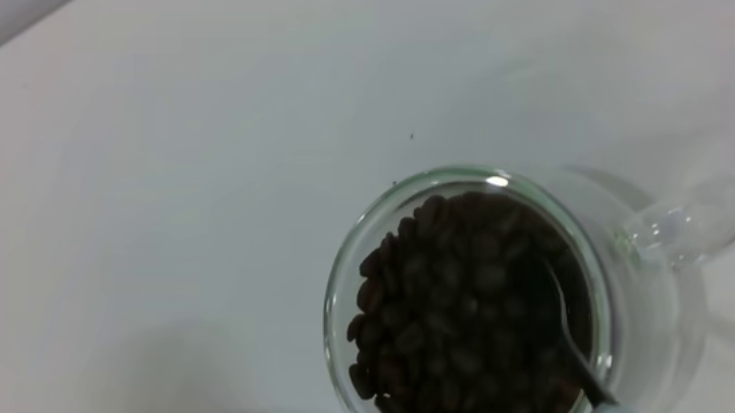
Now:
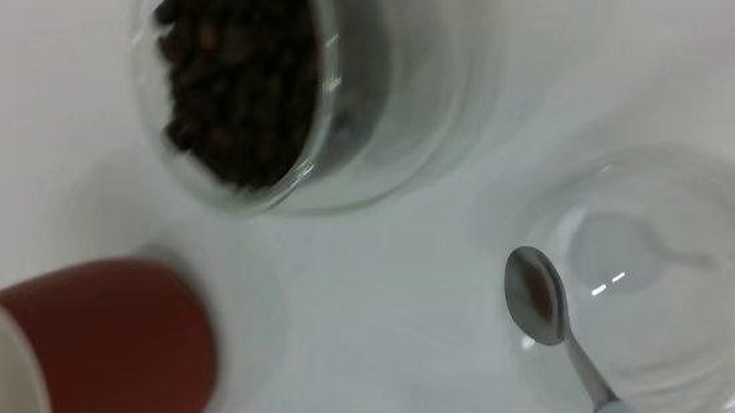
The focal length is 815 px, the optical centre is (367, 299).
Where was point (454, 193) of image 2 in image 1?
out of view
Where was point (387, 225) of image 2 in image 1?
out of view
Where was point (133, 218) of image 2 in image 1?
[199, 391]
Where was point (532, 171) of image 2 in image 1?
out of view
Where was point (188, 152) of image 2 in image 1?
[374, 398]
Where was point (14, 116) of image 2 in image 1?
[76, 248]
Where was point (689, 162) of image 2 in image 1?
out of view
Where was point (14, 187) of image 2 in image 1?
[53, 319]
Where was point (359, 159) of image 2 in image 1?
hidden
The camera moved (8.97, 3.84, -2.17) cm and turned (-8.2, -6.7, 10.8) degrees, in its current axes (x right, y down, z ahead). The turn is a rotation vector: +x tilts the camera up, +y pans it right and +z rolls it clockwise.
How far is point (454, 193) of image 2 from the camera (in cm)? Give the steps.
In image 1: out of view, so can't triangulate
Depth: about 29.1 cm
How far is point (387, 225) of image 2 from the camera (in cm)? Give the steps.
In image 1: out of view, so can't triangulate
Depth: about 31.3 cm
